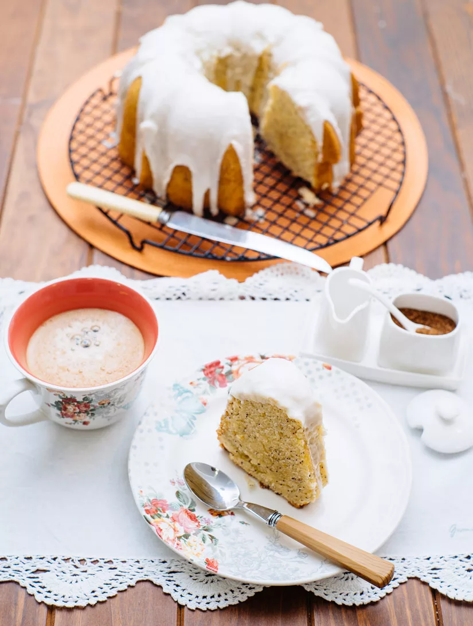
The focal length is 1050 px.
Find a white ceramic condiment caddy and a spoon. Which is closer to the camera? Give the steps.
White ceramic condiment caddy: pixel (398, 351), depth: about 83.3 cm
Spoon: pixel (304, 534), depth: about 72.2 cm
Comparison: 72.2 < 83.3
Closer to the camera: spoon
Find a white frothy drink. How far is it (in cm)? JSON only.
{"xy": [85, 348], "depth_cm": 78.8}
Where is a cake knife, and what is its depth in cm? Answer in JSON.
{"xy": [198, 225], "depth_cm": 96.6}
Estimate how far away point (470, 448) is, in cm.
81.1
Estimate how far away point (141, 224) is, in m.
0.999
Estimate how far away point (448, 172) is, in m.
1.067
